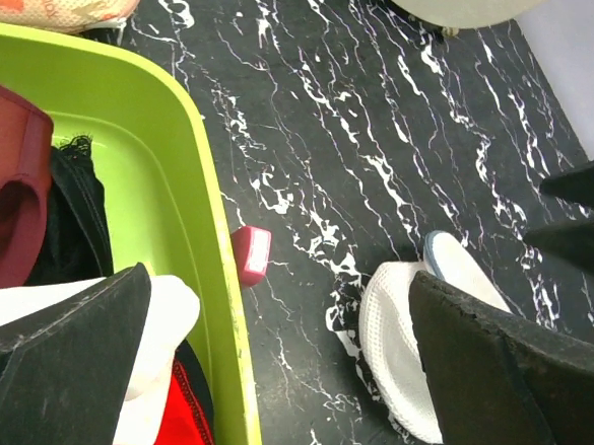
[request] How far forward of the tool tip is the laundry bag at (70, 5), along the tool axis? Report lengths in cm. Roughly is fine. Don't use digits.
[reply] Twenty-two centimetres
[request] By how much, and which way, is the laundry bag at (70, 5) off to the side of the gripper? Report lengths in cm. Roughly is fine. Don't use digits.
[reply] Fourteen centimetres to the left
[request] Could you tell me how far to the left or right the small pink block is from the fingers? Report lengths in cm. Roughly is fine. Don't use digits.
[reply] Two centimetres to the left
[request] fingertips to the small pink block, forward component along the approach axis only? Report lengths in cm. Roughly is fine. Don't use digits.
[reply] Eleven centimetres
